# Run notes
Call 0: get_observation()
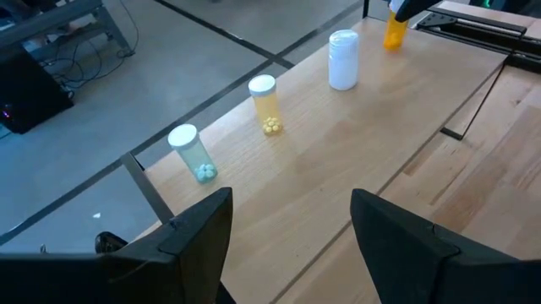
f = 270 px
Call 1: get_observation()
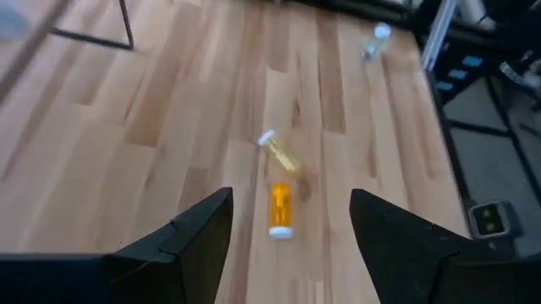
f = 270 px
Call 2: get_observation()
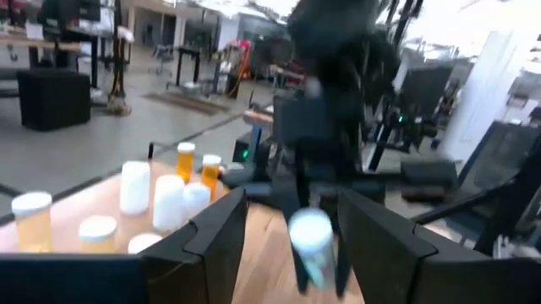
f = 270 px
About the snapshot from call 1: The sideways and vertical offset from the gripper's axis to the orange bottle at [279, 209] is 0.2 cm left and 12.0 cm down.
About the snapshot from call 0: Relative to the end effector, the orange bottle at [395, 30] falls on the right.
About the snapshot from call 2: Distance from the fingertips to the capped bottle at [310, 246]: 7.8 cm.
